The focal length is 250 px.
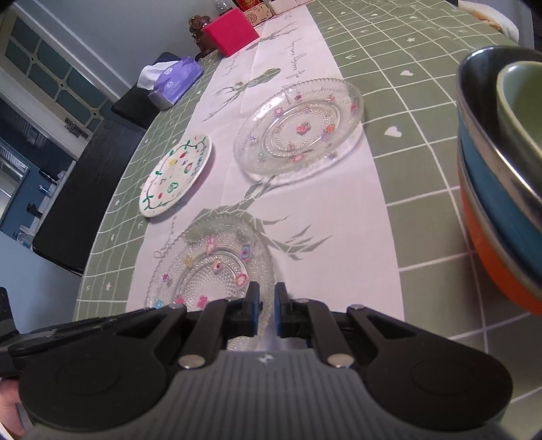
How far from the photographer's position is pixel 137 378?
0.045 metres

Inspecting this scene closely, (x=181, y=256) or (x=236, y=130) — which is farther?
(x=236, y=130)

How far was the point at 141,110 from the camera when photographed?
65.6cm

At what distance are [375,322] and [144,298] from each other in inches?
10.22

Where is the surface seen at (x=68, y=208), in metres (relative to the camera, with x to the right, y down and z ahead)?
(-0.453, -0.046, 0.445)

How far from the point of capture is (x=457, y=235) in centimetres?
12.6

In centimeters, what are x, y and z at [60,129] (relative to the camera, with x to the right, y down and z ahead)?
(-159.9, -76.1, 135.2)

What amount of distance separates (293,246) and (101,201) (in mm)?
524

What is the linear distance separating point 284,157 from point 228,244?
0.349 feet

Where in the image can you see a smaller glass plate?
(298, 130)

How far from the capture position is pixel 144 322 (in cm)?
7.5

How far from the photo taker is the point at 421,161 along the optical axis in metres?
0.162

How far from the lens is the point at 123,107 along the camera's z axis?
0.626 m

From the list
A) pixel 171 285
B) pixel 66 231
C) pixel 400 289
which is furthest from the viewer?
pixel 66 231

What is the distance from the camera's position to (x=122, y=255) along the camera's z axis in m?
0.338

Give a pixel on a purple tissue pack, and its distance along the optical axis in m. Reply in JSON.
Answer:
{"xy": [172, 81], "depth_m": 0.581}

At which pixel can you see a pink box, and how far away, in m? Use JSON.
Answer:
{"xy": [230, 30], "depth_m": 0.552}

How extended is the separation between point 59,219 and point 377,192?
59.4 cm

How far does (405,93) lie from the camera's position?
203mm

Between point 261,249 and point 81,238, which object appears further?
point 81,238
